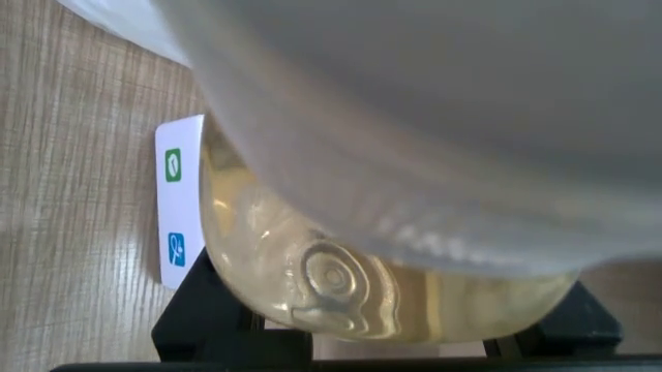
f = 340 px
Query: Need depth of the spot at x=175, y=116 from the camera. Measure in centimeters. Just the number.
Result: 20.7
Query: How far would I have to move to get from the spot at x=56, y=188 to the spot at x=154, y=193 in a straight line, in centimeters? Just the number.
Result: 4.6
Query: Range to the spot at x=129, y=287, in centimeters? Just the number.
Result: 18.7
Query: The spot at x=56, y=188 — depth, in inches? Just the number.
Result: 6.5
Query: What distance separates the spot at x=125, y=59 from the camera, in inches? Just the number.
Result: 7.4
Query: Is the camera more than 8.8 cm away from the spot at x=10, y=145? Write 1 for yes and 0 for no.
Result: 1
